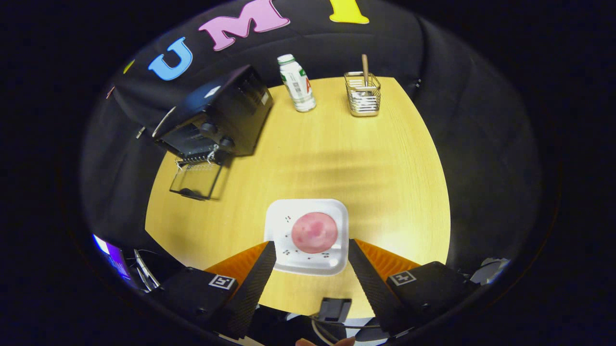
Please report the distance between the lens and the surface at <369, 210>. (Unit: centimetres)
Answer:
26.2
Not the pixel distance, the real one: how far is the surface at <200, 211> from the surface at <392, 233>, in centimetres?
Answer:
48.2
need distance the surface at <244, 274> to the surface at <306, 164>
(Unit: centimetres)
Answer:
28.0
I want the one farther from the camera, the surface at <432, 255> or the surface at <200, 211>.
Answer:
surface at <200, 211>
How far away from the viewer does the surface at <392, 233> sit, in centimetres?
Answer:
23.3
